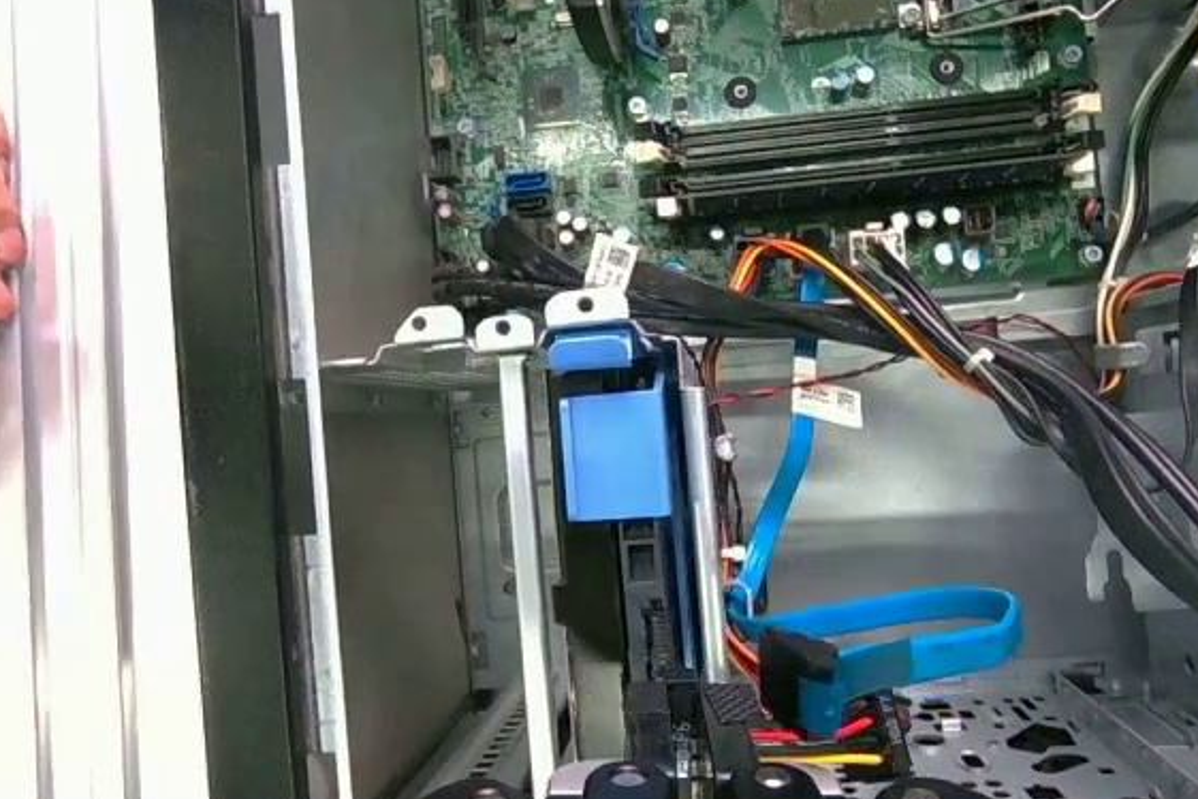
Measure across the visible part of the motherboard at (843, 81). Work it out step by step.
Actual span ≈ 24.7 cm
Opposite edges: (428, 81), (1092, 81)
Span in pixels = 1092 − 428 = 664 px
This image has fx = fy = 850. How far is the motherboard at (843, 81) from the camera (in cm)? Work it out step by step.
Depth = focal length × actual span / span in pixels = 850 × 24.7 / 664 = 31.6 cm
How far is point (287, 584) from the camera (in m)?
0.171
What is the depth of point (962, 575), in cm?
32.4
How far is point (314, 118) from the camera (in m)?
0.223
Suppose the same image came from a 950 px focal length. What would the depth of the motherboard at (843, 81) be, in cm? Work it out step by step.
Depth = focal length × actual span / span in pixels = 950 × 24.7 / 664 = 35.3 cm
